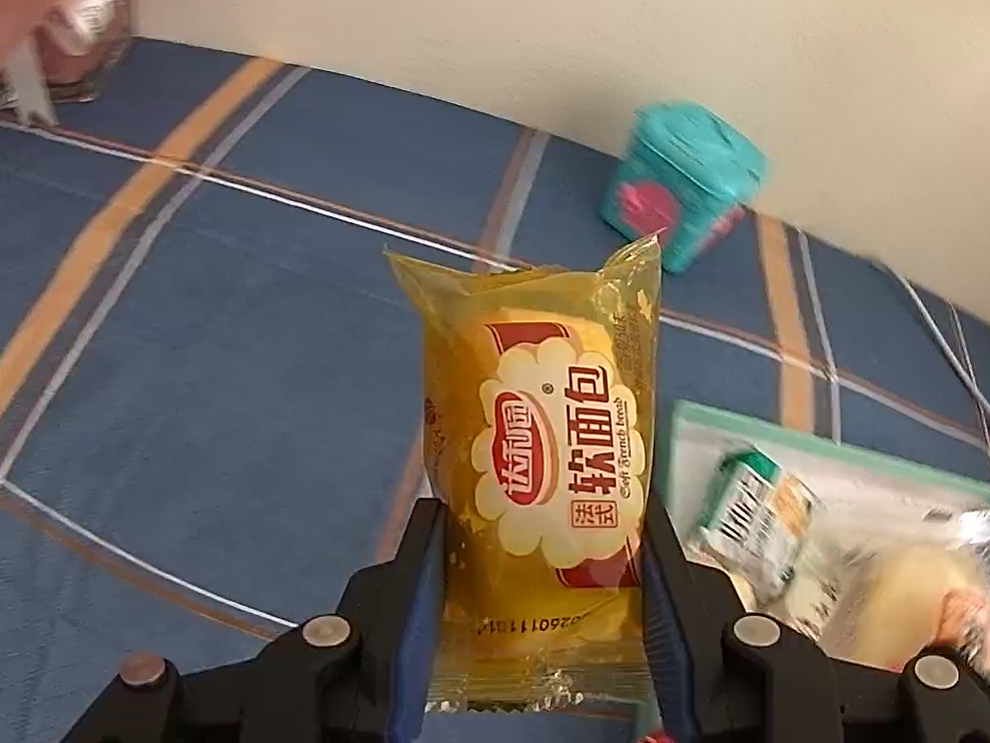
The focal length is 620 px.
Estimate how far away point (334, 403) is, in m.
0.284
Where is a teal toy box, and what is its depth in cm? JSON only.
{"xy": [683, 184], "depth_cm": 36.2}
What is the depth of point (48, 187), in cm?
29.4
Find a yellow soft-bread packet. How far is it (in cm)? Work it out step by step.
Position in the image: (538, 360)
Opposite edges: (431, 483), (649, 469)
Size in the image = sqrt((649 - 431)^2 + (483 - 469)^2) = 218 px
Real size ≈ 4.2 cm
Distance from the camera = focal length * real size / size in the image = 620 * 4.2 / 218 = 11.9 cm
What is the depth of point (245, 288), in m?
0.302
